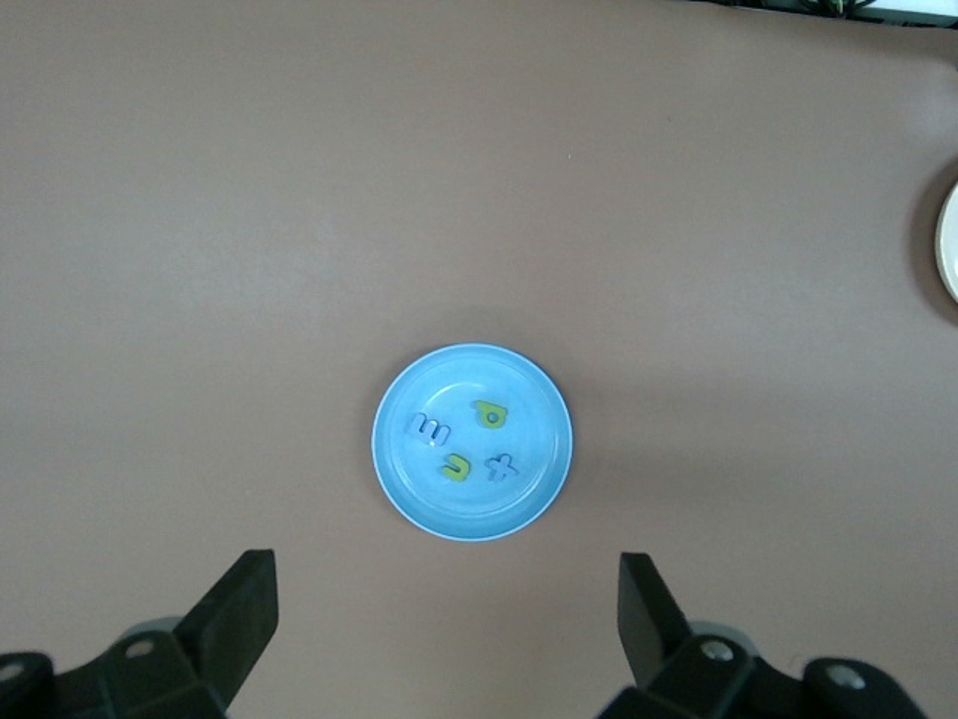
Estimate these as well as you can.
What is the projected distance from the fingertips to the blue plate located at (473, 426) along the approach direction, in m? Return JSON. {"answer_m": 0.434}
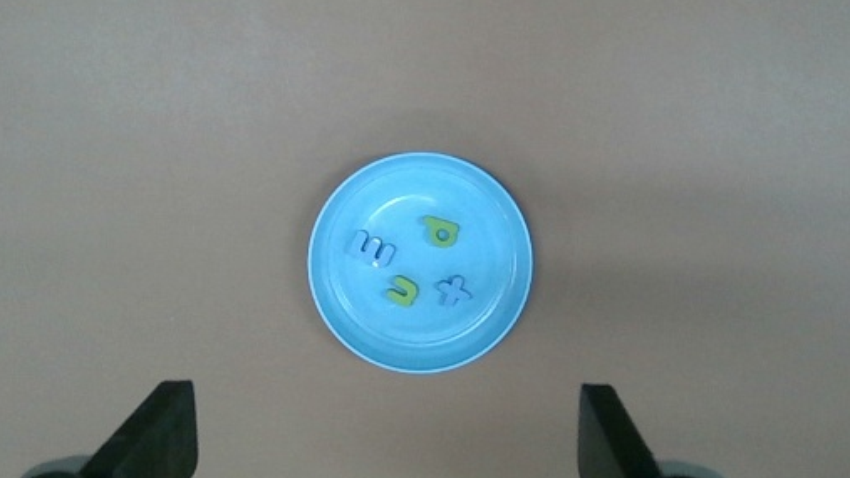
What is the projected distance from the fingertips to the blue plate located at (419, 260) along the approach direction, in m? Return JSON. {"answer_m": 0.432}
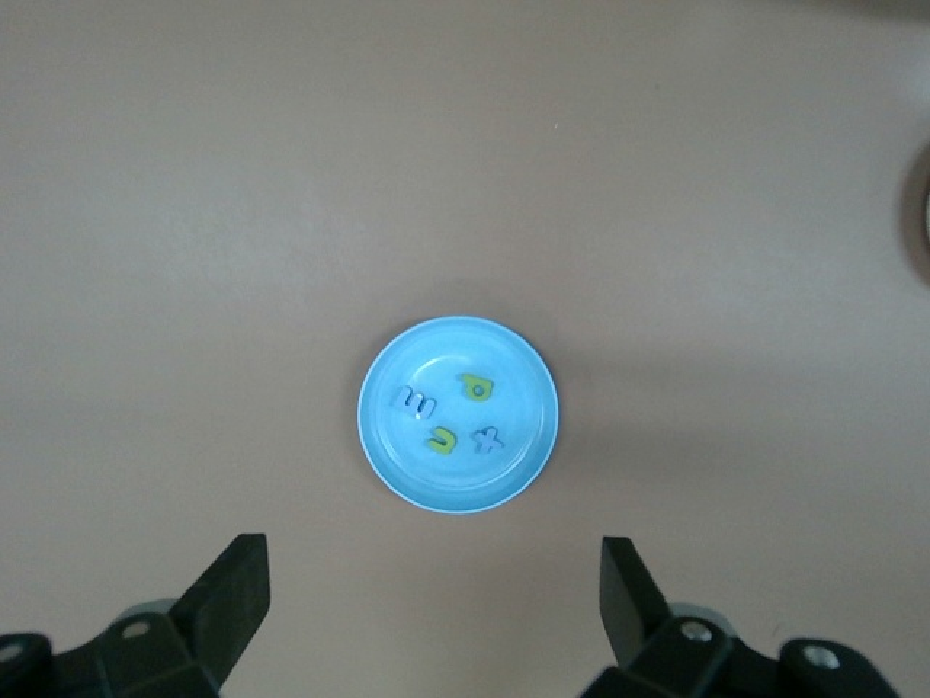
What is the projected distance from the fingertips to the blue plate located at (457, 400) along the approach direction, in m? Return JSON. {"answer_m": 0.417}
